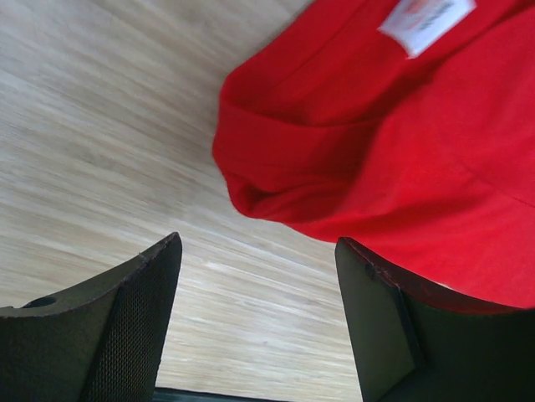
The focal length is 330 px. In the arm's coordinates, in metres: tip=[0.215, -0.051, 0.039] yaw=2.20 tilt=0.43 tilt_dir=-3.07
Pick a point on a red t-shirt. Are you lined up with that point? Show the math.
Red t-shirt: pixel (348, 137)
Where the gripper would land: (250, 215)
Gap right in the image ≈ 0.045 m
Gap up in the image ≈ 0.041 m
Image right, in the arm's axes = (cos(yaw), sin(yaw)) = (cos(2.20), sin(2.20)) = (-0.589, 0.808)
Image up, in the arm's axes = (-sin(yaw), cos(yaw)) = (-0.808, -0.589)
Move = gap right × image right + gap up × image up = 0.045 × (-0.589, 0.808) + 0.041 × (-0.808, -0.589) = (-0.060, 0.012) m
Target = tip + move = (0.215, -0.051) + (-0.060, 0.012) = (0.155, -0.039) m
Distance to move = √((-0.060)² + 0.012²) = 0.061 m
Lined up (within 0.02 m)? 0.061 ≥ 0.02, so no
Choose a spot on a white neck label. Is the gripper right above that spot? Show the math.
White neck label: pixel (416, 23)
Where the gripper would land: (250, 215)
Gap right in the image ≈ 0.061 m
Gap up in the image ≈ 0.088 m
Image right, in the arm's axes = (cos(yaw), sin(yaw)) = (cos(2.20), sin(2.20)) = (-0.589, 0.808)
Image up, in the arm's axes = (-sin(yaw), cos(yaw)) = (-0.808, -0.589)
Move = gap right × image right + gap up × image up = 0.061 × (-0.589, 0.808) + 0.088 × (-0.808, -0.589) = (-0.107, -0.003) m
Target = tip + move = (0.215, -0.051) + (-0.107, -0.003) = (0.108, -0.054) m
Distance to move = √((-0.107)² + (-0.003)²) = 0.107 m
Lined up (within 0.02 m)? 0.107 ≥ 0.02, so no
